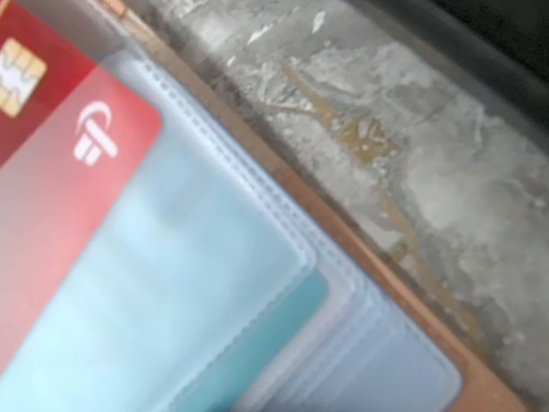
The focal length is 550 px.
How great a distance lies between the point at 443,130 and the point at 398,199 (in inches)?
0.56

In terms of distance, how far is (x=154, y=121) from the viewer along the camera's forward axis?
3.77 inches

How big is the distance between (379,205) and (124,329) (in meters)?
0.051

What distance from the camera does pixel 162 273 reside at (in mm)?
98

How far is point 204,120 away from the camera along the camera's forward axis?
9.9 centimetres

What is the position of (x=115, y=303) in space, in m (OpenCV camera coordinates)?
(-0.030, 0.016, 0.099)

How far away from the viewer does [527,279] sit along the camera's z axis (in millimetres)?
101

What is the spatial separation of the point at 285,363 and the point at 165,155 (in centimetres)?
4.0

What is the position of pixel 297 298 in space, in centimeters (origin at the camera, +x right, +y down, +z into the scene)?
(0.3, 1.5, 9.8)

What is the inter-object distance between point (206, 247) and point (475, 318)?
0.049m

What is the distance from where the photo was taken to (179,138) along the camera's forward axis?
9.8 cm

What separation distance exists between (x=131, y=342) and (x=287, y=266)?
0.031 metres

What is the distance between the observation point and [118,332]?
0.099m

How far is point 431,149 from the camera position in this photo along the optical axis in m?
0.103

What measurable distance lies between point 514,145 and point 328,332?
0.149ft

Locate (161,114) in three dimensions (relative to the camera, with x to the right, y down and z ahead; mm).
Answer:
(-21, -16, 98)

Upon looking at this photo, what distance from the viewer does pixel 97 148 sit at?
9.5 centimetres

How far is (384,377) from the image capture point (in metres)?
0.098
